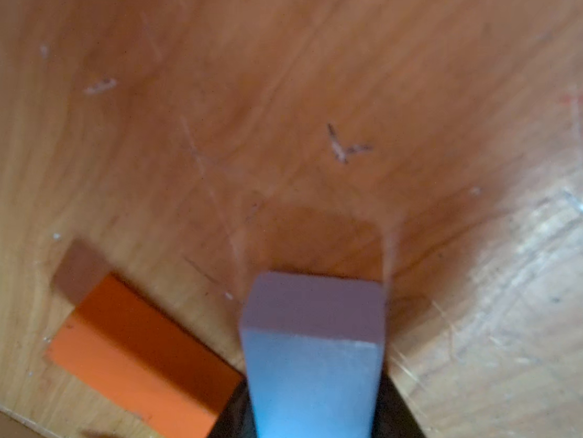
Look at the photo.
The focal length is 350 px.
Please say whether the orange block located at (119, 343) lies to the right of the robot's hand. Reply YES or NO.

NO

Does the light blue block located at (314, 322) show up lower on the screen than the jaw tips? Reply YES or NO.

NO.

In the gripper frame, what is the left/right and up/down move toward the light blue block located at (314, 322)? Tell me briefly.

You'd go 0.1cm left and 3.4cm up.

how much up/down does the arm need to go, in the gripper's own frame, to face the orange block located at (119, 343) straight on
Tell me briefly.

A correction of 1.3cm up.

